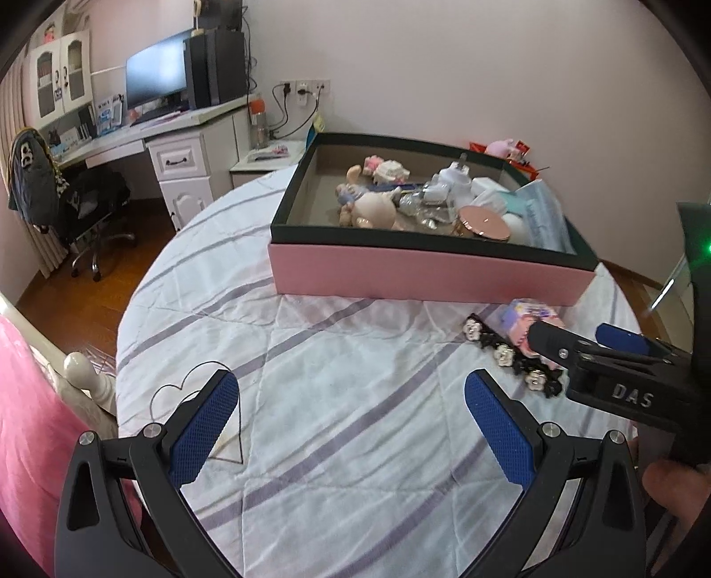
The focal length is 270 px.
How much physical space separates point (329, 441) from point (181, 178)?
117.0cm

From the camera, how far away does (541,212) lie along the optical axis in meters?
0.203

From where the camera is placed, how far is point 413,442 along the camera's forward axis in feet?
0.429

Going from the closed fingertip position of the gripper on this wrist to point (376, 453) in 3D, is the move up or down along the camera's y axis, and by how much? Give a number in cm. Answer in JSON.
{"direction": "down", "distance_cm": 5.0}

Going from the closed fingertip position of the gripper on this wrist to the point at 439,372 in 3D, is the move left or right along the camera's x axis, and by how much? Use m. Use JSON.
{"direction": "right", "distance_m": 0.057}

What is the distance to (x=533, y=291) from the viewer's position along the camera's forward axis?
0.193m

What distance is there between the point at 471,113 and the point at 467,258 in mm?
1342

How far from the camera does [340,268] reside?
18.3 cm

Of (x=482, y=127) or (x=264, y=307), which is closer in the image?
(x=264, y=307)

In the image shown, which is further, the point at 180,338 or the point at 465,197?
the point at 465,197

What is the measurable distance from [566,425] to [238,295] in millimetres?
259

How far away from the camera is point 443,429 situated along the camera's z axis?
136mm

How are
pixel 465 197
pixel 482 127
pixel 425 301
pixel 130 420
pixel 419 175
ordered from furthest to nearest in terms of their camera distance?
1. pixel 482 127
2. pixel 419 175
3. pixel 465 197
4. pixel 425 301
5. pixel 130 420

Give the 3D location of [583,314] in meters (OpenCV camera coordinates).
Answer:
(0.236, 0.022, 0.199)

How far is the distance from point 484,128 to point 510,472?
1.504 metres

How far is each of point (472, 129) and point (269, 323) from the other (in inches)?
56.22

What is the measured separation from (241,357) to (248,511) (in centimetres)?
9.4

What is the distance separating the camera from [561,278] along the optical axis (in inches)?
7.08

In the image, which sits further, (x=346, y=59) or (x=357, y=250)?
(x=346, y=59)

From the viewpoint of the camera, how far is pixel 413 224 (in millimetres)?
267

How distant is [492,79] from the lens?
0.885m

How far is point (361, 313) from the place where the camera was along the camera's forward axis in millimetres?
192

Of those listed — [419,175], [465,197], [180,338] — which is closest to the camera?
[180,338]

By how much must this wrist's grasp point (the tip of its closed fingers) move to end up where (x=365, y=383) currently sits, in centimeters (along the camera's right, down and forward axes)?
(1.0, 1.8, 2.5)

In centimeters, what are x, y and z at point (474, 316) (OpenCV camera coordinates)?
(9.2, 1.7, 18.7)

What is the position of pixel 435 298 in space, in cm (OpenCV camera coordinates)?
(6.6, 0.4, 20.1)

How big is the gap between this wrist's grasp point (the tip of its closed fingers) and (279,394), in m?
0.049
